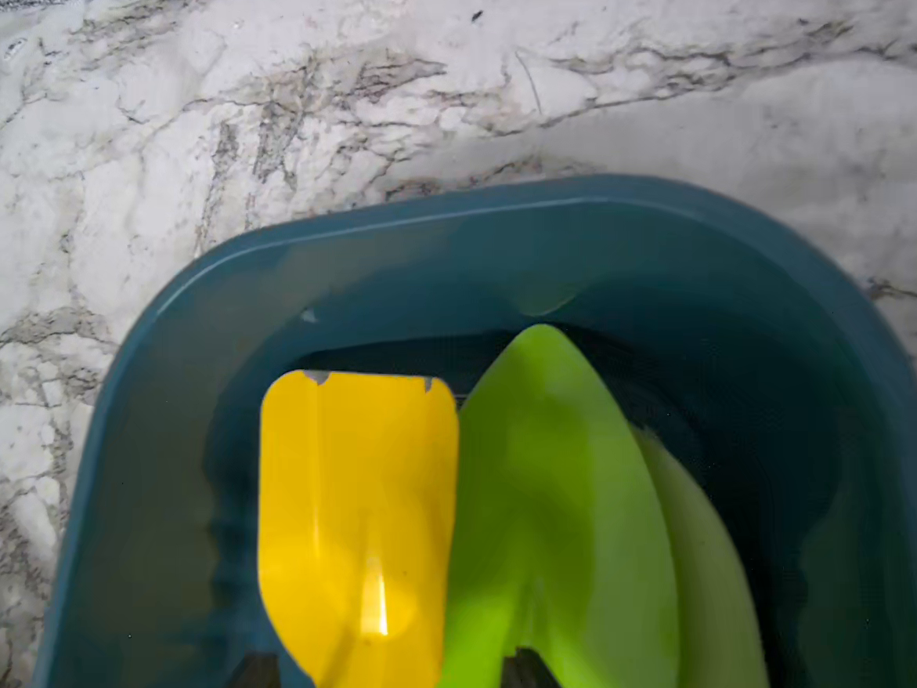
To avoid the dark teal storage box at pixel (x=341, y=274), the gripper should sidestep right.
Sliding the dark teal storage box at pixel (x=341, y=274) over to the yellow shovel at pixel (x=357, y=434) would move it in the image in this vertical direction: down.
